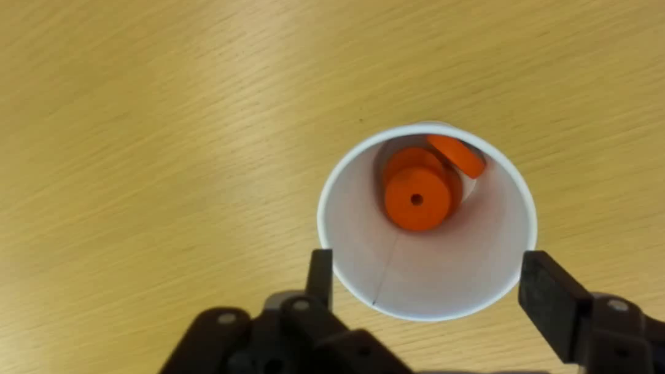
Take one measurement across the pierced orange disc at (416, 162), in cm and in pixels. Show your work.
Physical span ≈ 3.2 cm
Opposite edges: (383, 168), (439, 159)
Apparent span = √((439 - 383)² + (168 - 159)²) = 57 px
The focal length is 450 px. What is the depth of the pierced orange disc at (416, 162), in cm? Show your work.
Depth = focal length × physical span / apparent span = 450 × 3.2 / 57 = 25.3 cm
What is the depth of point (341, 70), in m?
0.28
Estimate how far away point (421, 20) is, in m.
0.26
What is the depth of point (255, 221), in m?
0.33
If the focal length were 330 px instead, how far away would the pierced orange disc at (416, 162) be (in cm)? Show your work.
Depth = focal length × physical span / apparent span = 330 × 3.2 / 57 = 18.5 cm
